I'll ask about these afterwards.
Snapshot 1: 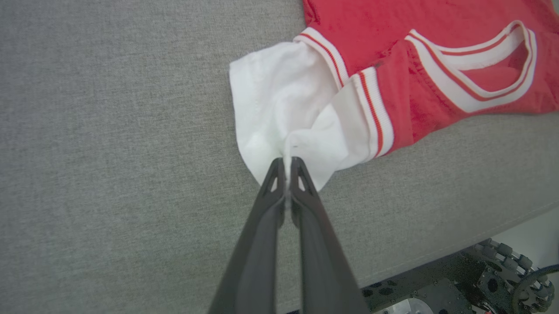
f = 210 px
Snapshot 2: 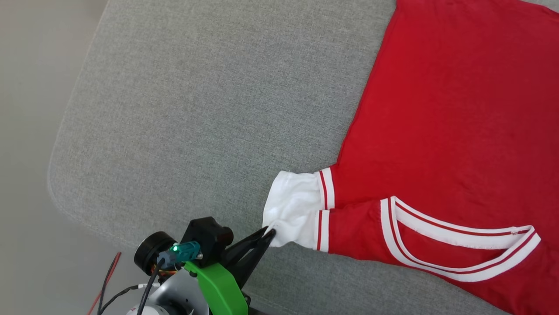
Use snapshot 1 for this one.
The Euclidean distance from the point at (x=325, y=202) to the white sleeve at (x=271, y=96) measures 8.4 centimeters.
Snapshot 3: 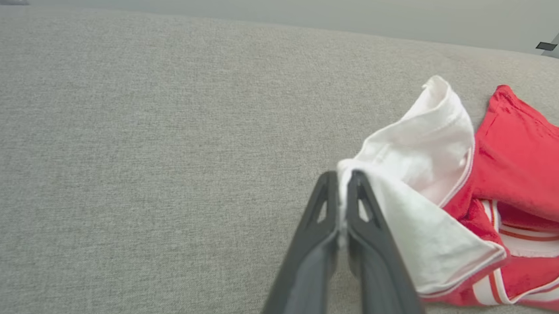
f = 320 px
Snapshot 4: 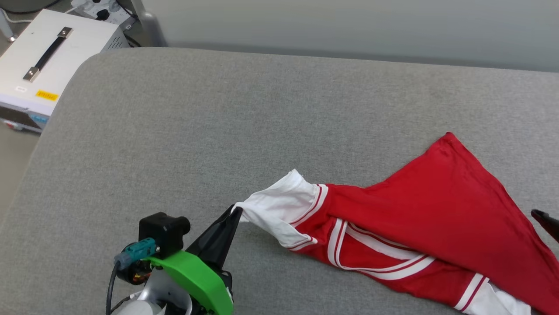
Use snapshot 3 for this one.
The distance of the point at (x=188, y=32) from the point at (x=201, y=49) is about 4.2 centimeters.
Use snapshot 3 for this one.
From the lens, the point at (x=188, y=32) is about 38.2 centimeters away.
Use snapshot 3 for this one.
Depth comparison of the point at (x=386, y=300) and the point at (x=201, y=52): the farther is the point at (x=201, y=52).
